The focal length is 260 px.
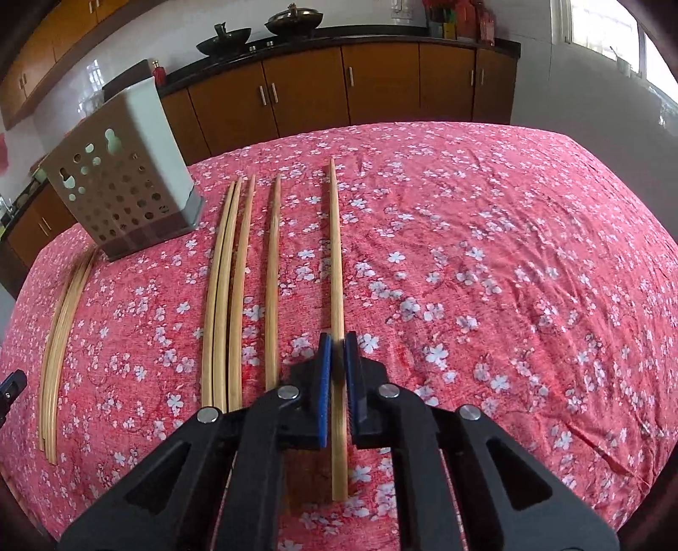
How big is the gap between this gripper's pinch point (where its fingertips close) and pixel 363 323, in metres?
0.02

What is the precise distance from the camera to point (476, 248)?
15.4 cm

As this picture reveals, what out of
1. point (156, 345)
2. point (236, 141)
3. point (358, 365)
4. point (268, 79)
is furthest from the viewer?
point (236, 141)

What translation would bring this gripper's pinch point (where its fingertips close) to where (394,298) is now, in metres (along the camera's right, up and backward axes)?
(0.029, 0.024, -0.010)

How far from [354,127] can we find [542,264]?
0.900ft

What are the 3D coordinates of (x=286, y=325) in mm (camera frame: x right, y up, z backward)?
(-28, -27, -136)

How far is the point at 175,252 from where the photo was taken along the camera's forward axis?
0.613 feet

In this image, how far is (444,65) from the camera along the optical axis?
96.1 centimetres

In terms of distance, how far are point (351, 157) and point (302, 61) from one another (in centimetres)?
107.1

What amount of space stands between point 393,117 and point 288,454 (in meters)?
1.47

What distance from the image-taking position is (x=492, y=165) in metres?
0.23

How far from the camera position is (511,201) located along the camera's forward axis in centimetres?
18.6

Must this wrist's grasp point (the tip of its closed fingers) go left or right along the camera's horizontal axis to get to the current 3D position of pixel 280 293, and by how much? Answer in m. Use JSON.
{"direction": "left", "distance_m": 0.035}

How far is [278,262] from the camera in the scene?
6.48 inches

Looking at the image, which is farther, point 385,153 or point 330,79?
point 330,79

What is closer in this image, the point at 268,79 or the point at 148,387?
the point at 148,387

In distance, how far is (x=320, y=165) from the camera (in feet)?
0.80

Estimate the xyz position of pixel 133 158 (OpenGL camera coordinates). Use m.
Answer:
(-0.153, 0.087, -0.135)

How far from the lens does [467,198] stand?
0.19m

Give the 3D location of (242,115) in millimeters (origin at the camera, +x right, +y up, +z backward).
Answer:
(-458, 762, -1021)

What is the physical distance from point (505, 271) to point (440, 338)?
0.219 feet

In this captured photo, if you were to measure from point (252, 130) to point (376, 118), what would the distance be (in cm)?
63.6

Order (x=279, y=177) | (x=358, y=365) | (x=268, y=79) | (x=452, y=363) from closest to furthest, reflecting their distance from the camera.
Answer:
(x=358, y=365) → (x=452, y=363) → (x=279, y=177) → (x=268, y=79)

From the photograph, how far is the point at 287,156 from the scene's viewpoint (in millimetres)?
266

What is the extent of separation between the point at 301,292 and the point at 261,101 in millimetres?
1229

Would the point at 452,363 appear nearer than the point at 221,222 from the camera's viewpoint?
Yes

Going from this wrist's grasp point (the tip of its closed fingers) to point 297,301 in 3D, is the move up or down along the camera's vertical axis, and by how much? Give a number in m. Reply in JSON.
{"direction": "up", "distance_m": 0.022}
